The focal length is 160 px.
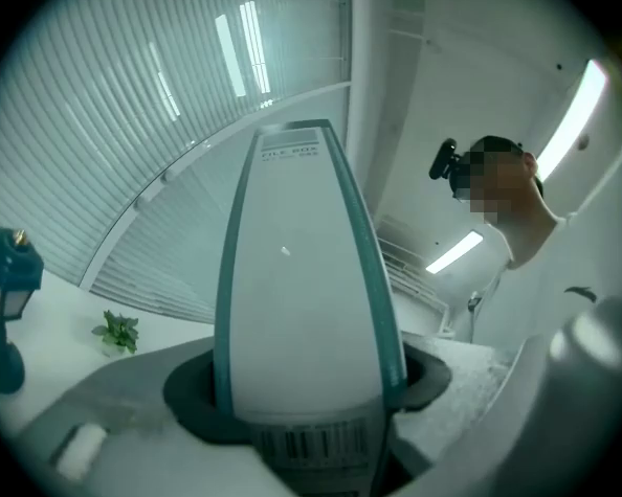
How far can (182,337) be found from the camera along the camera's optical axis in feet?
1.313

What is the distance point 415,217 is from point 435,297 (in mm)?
1893

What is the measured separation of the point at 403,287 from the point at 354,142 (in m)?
3.041

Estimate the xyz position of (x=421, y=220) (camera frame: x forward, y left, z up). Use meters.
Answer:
(2.239, -1.775, 0.452)

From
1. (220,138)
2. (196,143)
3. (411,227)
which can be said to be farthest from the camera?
(411,227)

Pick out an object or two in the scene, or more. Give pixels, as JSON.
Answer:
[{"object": "small teal lamp ornament", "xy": [4, 291]}, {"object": "little green plant", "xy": [117, 331]}]

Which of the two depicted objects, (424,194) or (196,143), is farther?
(424,194)

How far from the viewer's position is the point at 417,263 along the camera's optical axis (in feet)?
9.863

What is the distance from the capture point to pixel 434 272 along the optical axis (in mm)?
2287

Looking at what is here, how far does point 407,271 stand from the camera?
3.072m

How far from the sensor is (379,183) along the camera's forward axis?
225.9 cm

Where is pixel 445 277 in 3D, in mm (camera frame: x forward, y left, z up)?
(2557, -2643, -577)

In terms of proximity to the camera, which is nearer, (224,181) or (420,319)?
(224,181)

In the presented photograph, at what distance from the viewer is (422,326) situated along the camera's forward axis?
2.801 metres

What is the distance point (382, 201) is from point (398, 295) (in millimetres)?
2087

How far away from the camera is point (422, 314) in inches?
115.82

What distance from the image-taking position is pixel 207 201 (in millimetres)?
456

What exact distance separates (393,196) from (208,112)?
2543mm
